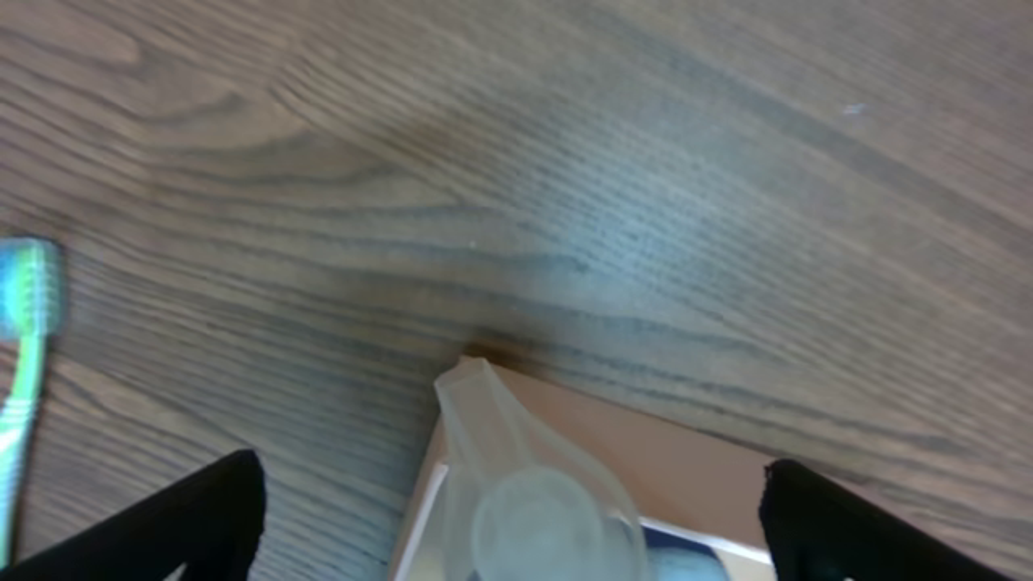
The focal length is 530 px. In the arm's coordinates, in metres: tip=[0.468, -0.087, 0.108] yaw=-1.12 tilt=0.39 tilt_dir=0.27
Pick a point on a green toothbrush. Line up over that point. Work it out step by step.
Green toothbrush: at (29, 288)
Spot straight below the gripper: (494, 355)
Offset right in the picture ≈ -0.169 m
Offset up in the picture ≈ 0.026 m
Picture right, in the arm's axes = (cos(yaw), sin(yaw)) = (cos(-1.12), sin(-1.12)) = (0.436, -0.900)
Picture up, in the arm's axes = (-sin(yaw), cos(yaw)) = (0.900, 0.436)
Move = offset right × picture right + offset up × picture up = -0.169 × (0.436, -0.900) + 0.026 × (0.900, 0.436) = (-0.050, 0.163) m
New position = tip + move = (0.468, -0.087) + (-0.050, 0.163) = (0.418, 0.076) m
Distance to move = √((-0.050)² + 0.163²) = 0.170 m
Already lined up (within 0.02 m)? 0.170 ≥ 0.02, so no
